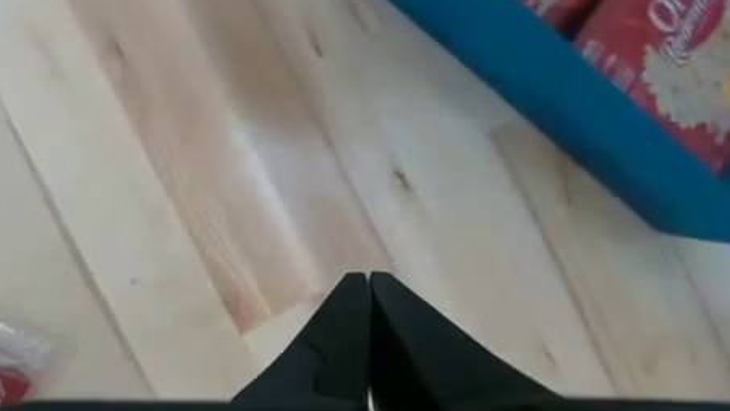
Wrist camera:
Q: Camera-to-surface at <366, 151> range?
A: 0.255 m.
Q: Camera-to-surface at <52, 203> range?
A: 0.211 m.
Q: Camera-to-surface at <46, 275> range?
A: 0.208 m.
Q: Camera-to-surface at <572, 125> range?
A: 0.261 m.
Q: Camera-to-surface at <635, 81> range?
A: 0.260 m.
